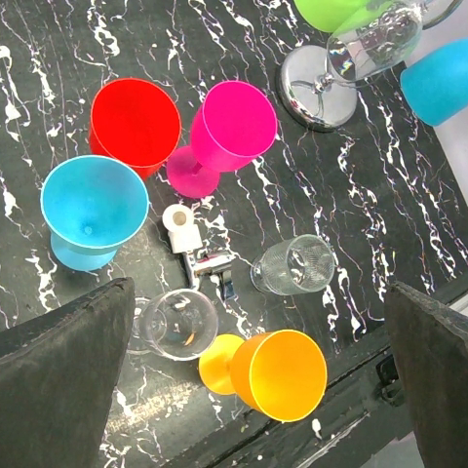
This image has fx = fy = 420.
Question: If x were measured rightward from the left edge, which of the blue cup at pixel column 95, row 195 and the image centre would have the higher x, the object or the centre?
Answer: The centre.

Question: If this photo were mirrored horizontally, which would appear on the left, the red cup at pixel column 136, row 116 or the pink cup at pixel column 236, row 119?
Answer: The pink cup.

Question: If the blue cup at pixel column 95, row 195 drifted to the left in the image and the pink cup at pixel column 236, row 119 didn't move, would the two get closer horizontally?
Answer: No.

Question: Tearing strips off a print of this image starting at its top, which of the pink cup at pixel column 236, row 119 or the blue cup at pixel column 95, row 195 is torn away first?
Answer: The pink cup.

